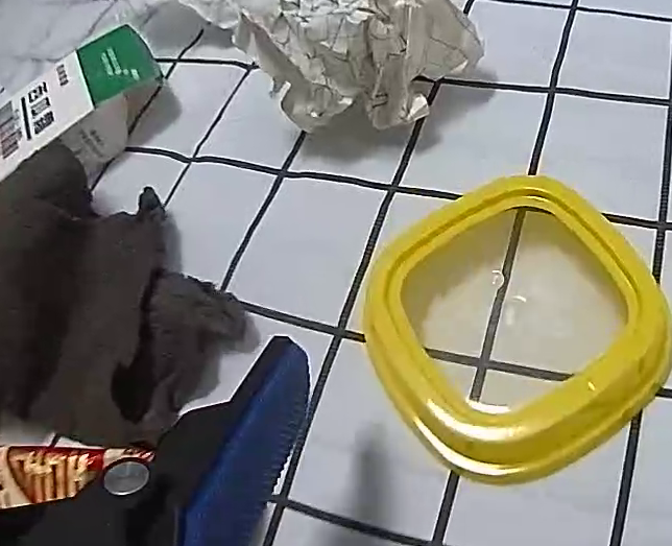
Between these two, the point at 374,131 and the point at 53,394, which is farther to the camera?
the point at 374,131

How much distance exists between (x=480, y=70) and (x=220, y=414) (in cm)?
15.7

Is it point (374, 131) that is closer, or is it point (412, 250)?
point (412, 250)

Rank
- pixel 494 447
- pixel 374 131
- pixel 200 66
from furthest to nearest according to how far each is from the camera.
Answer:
pixel 200 66, pixel 374 131, pixel 494 447

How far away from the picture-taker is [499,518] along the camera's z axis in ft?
0.45

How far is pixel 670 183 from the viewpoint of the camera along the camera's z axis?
6.43 inches

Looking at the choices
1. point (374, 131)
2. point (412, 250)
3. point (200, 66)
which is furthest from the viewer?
point (200, 66)

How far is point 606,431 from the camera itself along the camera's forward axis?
5.28 inches

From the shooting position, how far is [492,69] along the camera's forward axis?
0.20m

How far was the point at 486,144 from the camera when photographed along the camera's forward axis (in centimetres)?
19.0

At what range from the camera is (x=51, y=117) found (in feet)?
0.73

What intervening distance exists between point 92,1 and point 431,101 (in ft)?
0.57

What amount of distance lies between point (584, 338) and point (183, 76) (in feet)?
0.62

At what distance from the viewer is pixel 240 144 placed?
0.723 ft

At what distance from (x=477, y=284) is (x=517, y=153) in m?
0.05

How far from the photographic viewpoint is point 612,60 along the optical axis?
0.633ft

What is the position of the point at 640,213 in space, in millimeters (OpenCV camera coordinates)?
(83, -16, 162)

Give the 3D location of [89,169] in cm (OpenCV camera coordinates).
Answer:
(-9.7, -3.6, 23.3)

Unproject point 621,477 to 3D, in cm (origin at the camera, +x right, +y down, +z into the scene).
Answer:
(6.2, 4.9, 13.1)

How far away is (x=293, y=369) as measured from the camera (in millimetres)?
114

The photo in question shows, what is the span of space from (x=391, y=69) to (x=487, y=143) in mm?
38

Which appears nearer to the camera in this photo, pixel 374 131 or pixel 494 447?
pixel 494 447

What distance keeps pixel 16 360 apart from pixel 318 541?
0.325 ft
